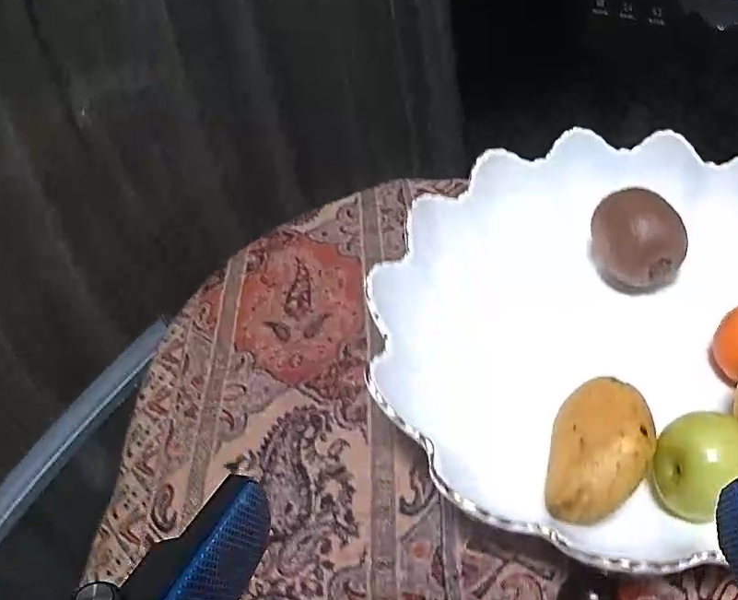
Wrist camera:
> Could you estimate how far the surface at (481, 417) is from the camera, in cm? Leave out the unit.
26.8
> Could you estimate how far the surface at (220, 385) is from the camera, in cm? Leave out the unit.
34.2
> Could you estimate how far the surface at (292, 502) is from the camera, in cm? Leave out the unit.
27.3
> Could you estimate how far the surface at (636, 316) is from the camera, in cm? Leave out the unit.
30.6
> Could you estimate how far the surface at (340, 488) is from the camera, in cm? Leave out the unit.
27.5
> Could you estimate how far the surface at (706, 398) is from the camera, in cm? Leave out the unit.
25.4
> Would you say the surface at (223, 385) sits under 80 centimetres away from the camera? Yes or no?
yes
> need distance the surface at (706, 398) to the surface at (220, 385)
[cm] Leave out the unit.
28.2
